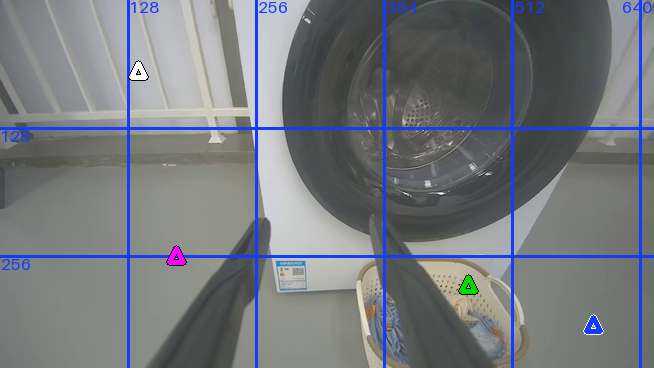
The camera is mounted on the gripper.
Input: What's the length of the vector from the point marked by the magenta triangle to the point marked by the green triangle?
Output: 73.5 centimeters.
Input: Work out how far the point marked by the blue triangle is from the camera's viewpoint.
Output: 53.4 centimeters.
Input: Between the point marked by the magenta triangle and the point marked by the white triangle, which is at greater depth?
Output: The point marked by the white triangle.
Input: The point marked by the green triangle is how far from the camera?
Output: 53.3 centimeters.
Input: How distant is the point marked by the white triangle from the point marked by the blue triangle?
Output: 159.7 centimeters.
